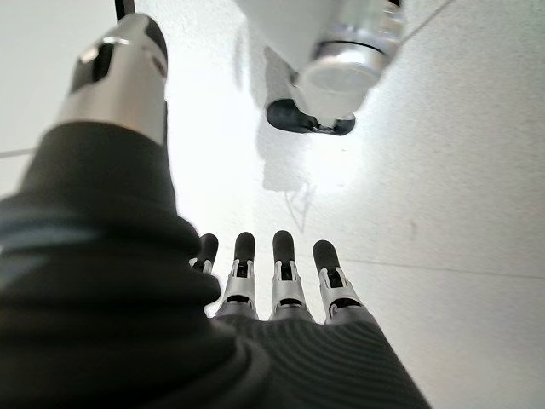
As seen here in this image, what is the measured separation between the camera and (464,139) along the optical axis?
55.7 cm

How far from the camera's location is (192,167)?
2.170ft

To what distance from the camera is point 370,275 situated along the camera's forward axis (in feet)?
2.142

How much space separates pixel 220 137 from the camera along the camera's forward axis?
627 millimetres

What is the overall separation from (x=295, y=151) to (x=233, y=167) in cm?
15.2

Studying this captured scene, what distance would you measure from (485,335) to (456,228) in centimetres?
28.4

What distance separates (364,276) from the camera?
65.5cm

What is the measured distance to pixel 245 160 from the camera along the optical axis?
632 mm

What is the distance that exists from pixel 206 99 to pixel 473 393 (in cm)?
97.8

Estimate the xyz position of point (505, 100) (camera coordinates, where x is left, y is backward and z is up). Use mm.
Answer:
(-487, -535, 172)

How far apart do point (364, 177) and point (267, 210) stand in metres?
0.233

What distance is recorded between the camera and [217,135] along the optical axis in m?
0.628

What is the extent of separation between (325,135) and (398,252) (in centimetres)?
31.8

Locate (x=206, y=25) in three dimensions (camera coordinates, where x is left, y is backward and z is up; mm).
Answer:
(99, -573, 342)

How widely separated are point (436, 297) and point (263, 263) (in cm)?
40.8

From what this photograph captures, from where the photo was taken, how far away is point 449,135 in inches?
21.98

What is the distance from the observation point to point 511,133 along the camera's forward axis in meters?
0.546

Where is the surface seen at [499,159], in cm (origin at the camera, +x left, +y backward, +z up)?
(-49.6, -55.8, 6.0)
